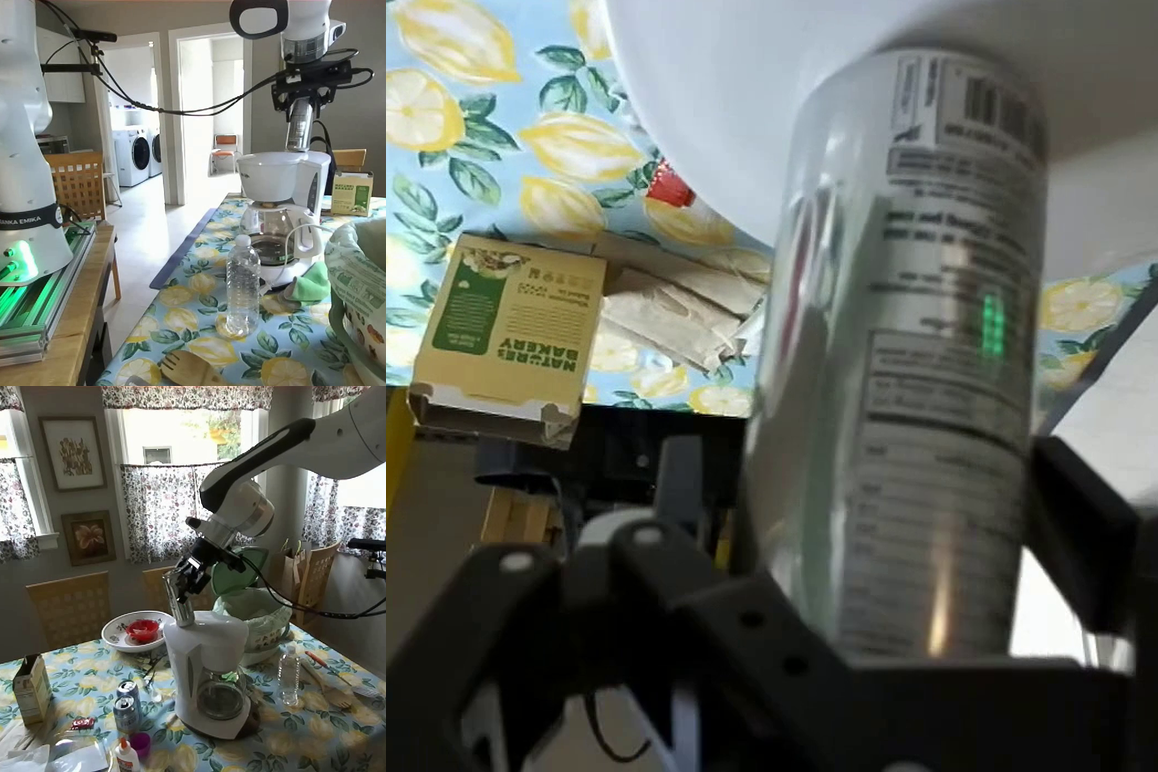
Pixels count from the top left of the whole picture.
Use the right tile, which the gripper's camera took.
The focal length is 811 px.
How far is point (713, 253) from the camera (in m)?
0.706
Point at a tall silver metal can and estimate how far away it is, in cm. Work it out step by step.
Pixel: (904, 307)
Edge pixels: (762, 342), (1034, 364)
Span in pixels = sqrt((1034 - 762)^2 + (364 - 342)^2) = 273 px
Physical span: about 5.0 cm
Depth = focal length * physical span / span in pixels = 811 * 5.0 / 273 = 14.9 cm
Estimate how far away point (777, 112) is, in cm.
18.9
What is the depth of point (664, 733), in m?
0.112
